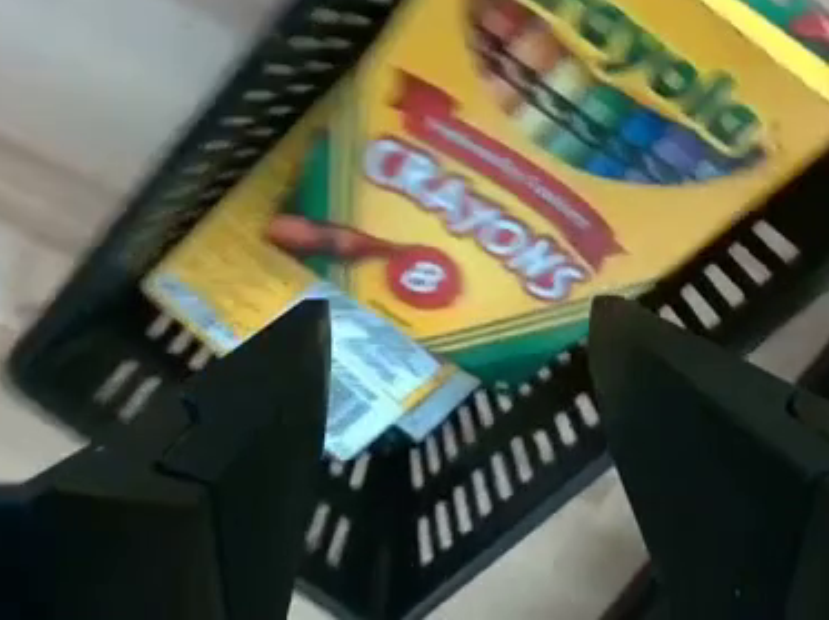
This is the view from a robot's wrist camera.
Alignment to the black basket at (438, 501), two components please: lateral and vertical. Round it.
For a straight-on approach to the black basket at (438, 501), shift the end effector 0 inches left and 3 inches down.
how far away is the black basket at (438, 501) from the camera in this shot
Round it.
The distance from the camera to the black basket at (438, 501) comes out to 7 inches.
